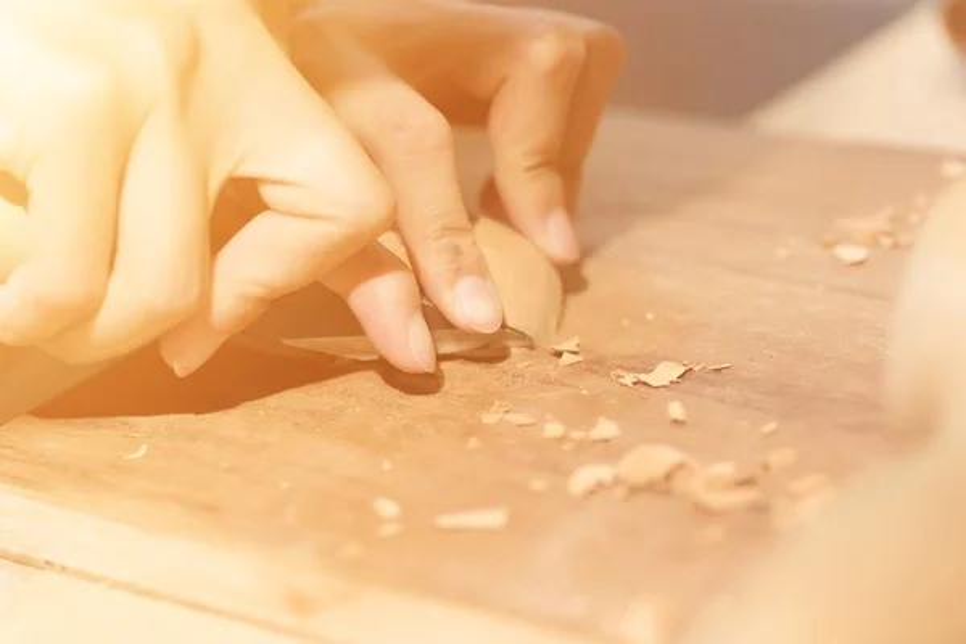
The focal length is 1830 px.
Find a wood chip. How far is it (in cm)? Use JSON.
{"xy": [652, 466], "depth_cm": 49.5}
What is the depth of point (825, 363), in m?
0.571
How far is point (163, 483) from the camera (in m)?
0.505
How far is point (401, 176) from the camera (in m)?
0.579
